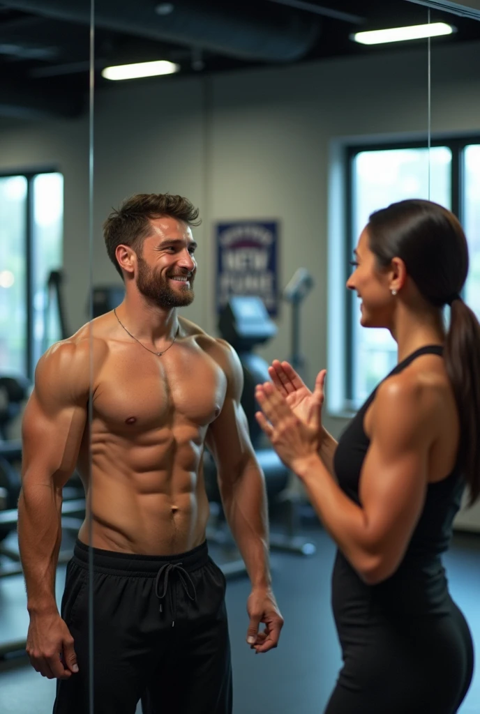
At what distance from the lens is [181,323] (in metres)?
2.21

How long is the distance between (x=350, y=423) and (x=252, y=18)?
2.85 m

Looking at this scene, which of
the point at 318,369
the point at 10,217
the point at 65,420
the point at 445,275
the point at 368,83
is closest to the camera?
the point at 445,275

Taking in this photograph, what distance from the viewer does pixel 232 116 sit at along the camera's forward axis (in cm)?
412

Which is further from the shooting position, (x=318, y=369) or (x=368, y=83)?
(x=318, y=369)

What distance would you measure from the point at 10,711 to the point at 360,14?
2.24 metres

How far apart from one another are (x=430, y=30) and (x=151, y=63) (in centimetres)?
82

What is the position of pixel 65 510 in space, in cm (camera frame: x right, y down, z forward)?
(-63, 56, 340)

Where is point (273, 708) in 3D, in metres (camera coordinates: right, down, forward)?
(0.10, 1.03, 2.76)

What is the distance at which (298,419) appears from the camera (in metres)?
1.58

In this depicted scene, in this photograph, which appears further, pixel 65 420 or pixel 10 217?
pixel 10 217

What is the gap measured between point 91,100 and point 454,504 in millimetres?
1063

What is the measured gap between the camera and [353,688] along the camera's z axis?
1571mm

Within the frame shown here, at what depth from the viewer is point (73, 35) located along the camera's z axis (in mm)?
2600

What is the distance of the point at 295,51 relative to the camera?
4172mm

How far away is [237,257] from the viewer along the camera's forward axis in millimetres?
3973

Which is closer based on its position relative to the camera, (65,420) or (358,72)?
(65,420)

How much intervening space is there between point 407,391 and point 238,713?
5.51ft

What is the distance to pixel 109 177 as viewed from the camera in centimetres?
262

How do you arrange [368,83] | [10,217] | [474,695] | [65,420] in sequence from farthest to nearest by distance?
[368,83], [474,695], [10,217], [65,420]

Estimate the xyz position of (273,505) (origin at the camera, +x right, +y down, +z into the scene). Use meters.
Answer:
(0.18, 0.79, 4.99)

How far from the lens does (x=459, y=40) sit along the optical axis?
2.89m

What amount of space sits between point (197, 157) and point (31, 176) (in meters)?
0.96
